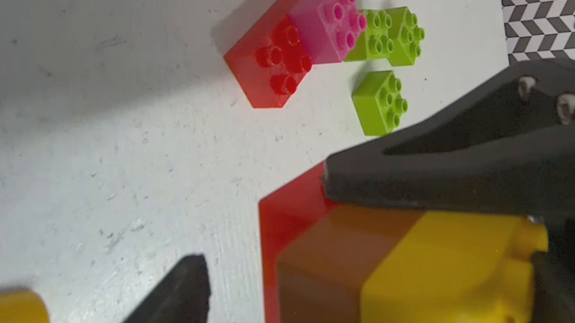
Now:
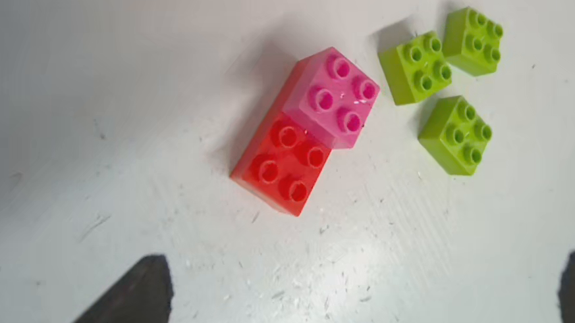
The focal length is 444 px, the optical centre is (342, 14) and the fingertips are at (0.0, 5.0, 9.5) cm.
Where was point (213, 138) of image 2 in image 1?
[219, 16]
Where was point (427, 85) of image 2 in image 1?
[376, 50]
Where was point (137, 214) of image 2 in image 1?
[147, 49]
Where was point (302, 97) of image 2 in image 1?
[319, 3]
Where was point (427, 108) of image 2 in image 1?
[361, 75]
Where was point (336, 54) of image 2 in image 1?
out of view
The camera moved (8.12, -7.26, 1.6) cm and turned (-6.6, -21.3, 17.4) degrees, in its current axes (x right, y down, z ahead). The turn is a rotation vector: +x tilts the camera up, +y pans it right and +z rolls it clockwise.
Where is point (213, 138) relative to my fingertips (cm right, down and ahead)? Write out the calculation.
In image 1: (219, 16)
Lens distortion: small
With the camera's turn undone = (219, 16) rotated by (6.6, 21.3, -17.4) degrees = (383, -23)
Shift in x = 383 − 213 = 170 px
Pixels from centre = 383 − 342 = 41 px
Depth = (focal length × move right − pixels from centre × move ahead) ÷ shift = (444 × 8.12 − 41 × 1.6) ÷ 170 = (3605.28 − 65.6) ÷ 170 = 3539.68 ÷ 170 = 20.8 cm
Right of the camera ≈ -6.1 cm
Down from the camera ≈ 5.5 cm
Offset = (right, down, depth) − fingertips = (-6.1, 5.5, 20.8) − (0.0, 5.0, 9.5) = (-6.1, 0.5, 11.3) cm
Would closing now pinch that exact spot? no
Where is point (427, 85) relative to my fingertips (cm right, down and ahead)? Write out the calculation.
In image 1: (376, 50)
Lens distortion: small
With the camera's turn undone = (376, 50) rotated by (6.6, 21.3, -17.4) degrees = (555, -40)
Shift in x = 555 − 427 = 128 px
Pixels from centre = 555 − 342 = 213 px
Depth = (focal length × move right − pixels from centre × move ahead) ÷ shift = (444 × 8.12 − 213 × 1.6) ÷ 128 = (3605.28 − 340.8) ÷ 128 = 3264.48 ÷ 128 = 25.5 cm
Right of the camera ≈ 4.8 cm
Down from the camera ≈ 3.8 cm
Offset = (right, down, depth) − fingertips = (4.8, 3.8, 25.5) − (0.0, 5.0, 9.5) = (4.8, -1.2, 16.0) cm
Would closing now pinch that exact spot? no
